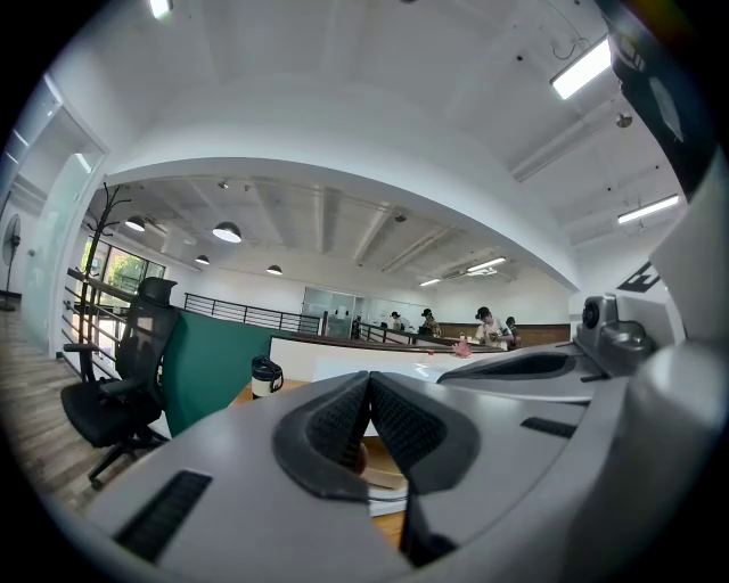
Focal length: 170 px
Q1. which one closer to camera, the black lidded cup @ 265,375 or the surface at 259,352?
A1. The black lidded cup @ 265,375

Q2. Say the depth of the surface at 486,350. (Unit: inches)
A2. 47 inches

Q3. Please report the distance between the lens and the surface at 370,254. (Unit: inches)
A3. 228 inches

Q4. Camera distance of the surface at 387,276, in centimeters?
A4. 643 centimeters

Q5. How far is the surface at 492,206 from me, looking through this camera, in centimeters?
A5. 154 centimeters

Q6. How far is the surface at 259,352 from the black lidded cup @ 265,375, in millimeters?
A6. 458 millimeters

